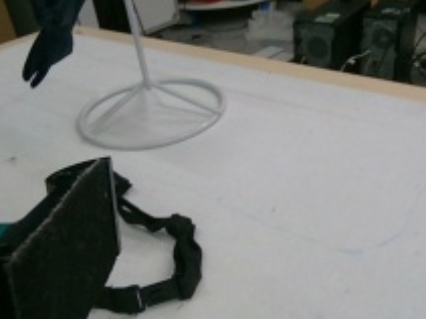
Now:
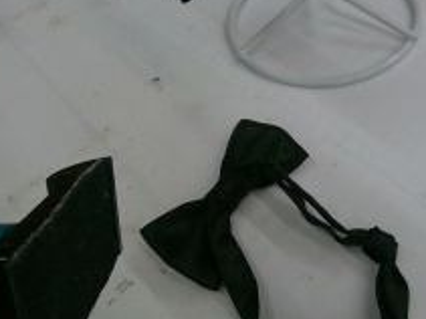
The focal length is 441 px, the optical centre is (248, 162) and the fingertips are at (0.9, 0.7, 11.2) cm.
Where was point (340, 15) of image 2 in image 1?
[167, 107]
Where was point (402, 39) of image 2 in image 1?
[212, 115]
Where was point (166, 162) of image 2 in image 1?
[12, 208]
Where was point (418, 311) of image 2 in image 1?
[211, 266]
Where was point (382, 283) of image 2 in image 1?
[177, 246]
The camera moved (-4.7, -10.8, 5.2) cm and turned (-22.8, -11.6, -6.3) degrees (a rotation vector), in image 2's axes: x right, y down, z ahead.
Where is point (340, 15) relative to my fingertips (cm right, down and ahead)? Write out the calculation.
Same point in image 1: (167, 107)
Lens distortion: small
Corrected for the turn = (167, 107) rotated by (22.8, 11.6, 6.3) degrees = (271, -94)
Disparity in y = -94 - 15 = -109 px
Pixels from centre = -94 - 162 = -256 px
Depth = (focal length * move down - pixels from centre * move ahead) / disparity = (441 * (-10.8) - (-256) * 5.2) / (-109) = (-4762.8 - (-1331.2)) / (-109) = -3431.6 / (-109) = 31.5 cm
Right of the camera = (x - centre x) * depth / focal length = (340 - 248) * 31.5 / 441 = 6.6 cm
Down from the camera = (y - centre y) * depth / focal length = (15 - 162) * 31.5 / 441 = -10.5 cm
From the fingertips = (right, down, depth) - fingertips = (6.6, -10.5, 31.5) - (0.9, 0.7, 11.2) = (5.7, -11.2, 20.3) cm
Would the fingertips close on that exact spot? no
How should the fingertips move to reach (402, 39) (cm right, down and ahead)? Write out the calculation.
Same point in image 1: (212, 115)
Lens distortion: small
Corrected for the turn = (212, 115) rotated by (22.8, 11.6, 6.3) degrees = (321, -81)
Disparity in y = -81 - 39 = -120 px
Pixels from centre = -81 - 162 = -243 px
Depth = (focal length * move down - pixels from centre * move ahead) / disparity = (441 * (-10.8) - (-243) * 5.2) / (-120) = (-4762.8 - (-1263.6)) / (-120) = -3499.2 / (-120) = 29.2 cm
Right of the camera = (x - centre x) * depth / focal length = (402 - 248) * 29.2 / 441 = 10.2 cm
Down from the camera = (y - centre y) * depth / focal length = (39 - 162) * 29.2 / 441 = -8.1 cm
From the fingertips = (right, down, depth) - fingertips = (10.2, -8.1, 29.2) - (0.9, 0.7, 11.2) = (9.3, -8.8, 18.0) cm
Would the fingertips close on that exact spot? no
